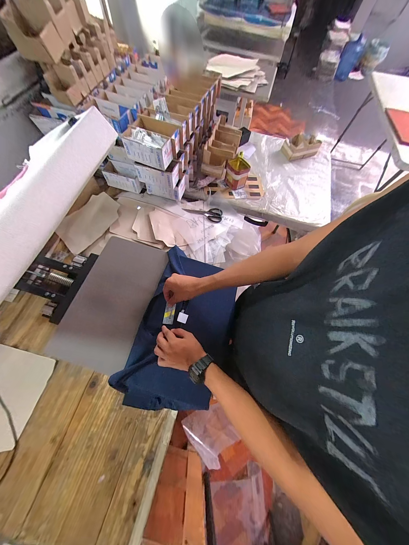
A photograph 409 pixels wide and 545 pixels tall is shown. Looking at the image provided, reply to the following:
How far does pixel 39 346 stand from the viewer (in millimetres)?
576

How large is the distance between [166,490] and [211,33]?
102.57 inches

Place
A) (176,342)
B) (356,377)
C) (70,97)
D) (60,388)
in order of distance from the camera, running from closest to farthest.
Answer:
(356,377) → (176,342) → (60,388) → (70,97)

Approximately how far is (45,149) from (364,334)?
0.45 meters

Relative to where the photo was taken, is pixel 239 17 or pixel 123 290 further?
pixel 239 17

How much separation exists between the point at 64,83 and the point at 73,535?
1.37 meters

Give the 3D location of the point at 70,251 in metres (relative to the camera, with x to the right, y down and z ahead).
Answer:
(-0.536, -0.084, 0.720)

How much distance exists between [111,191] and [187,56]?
1.35 m

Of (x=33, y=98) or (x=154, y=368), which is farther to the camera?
(x=33, y=98)

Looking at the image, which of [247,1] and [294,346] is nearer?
[294,346]

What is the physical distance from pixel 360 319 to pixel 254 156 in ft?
3.49

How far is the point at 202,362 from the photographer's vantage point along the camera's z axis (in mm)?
408

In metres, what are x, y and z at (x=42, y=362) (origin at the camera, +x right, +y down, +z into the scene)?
(-0.525, 0.290, 0.582)

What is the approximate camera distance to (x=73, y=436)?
512mm

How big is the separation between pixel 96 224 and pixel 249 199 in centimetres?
68.2

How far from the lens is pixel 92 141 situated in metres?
0.25

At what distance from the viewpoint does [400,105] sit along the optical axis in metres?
1.30

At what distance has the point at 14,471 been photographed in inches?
18.76

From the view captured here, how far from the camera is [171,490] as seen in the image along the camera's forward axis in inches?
26.82

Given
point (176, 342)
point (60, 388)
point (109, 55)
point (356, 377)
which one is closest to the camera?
point (356, 377)

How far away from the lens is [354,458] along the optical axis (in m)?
0.15

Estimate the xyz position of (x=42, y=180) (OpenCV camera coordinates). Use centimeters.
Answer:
(-18.5, -10.6, 20.6)

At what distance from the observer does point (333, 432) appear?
0.579 feet
